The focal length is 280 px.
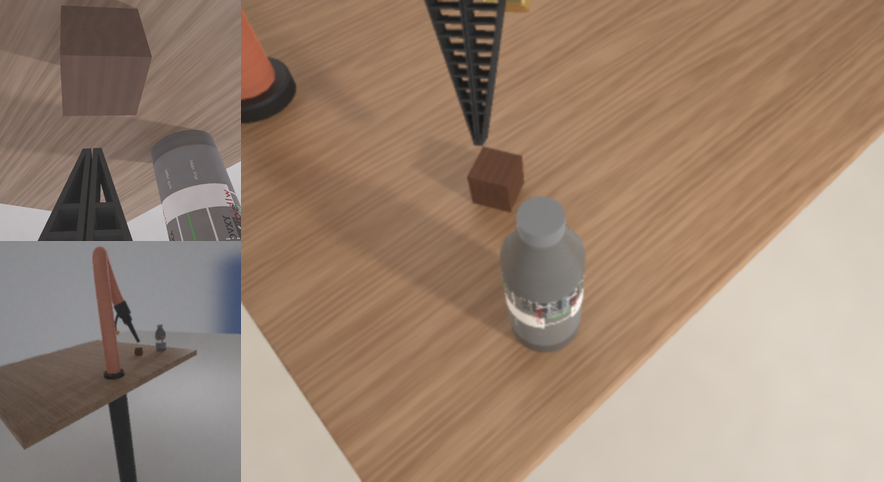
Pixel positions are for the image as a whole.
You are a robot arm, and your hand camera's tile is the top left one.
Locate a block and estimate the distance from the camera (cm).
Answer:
(102,61), 12.0 cm

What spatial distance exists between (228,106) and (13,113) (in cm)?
16.1

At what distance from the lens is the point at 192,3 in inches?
5.80

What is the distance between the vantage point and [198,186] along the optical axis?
20.7cm

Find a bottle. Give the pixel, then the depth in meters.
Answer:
[197, 190], 0.206 meters

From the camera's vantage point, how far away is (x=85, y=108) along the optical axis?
142 mm

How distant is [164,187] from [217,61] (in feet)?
0.346

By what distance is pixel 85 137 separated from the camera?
9.04 inches

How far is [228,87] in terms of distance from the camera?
0.663 ft

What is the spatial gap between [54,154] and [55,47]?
0.114 meters

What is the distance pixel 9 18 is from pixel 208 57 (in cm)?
11.8

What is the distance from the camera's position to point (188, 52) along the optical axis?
0.173 meters

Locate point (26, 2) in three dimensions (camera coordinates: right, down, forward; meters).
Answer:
(-0.046, -0.058, 0.135)

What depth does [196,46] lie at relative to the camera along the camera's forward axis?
17.0cm

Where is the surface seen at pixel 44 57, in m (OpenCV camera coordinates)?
(-0.045, -0.037, 0.162)

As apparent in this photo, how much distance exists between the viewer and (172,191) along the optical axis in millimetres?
216
